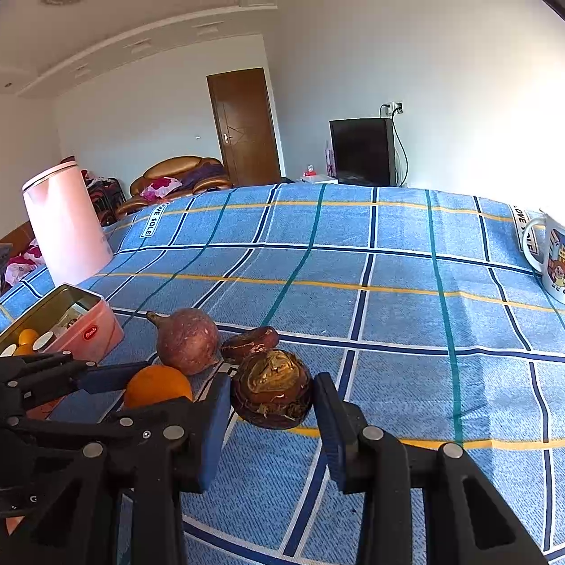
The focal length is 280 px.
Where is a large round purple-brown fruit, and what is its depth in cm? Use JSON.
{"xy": [270, 383], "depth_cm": 11.1}
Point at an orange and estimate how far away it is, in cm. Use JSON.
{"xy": [155, 383], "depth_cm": 15.6}
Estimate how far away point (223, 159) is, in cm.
382.4
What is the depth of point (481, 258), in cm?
26.2
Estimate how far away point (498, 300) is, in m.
0.205
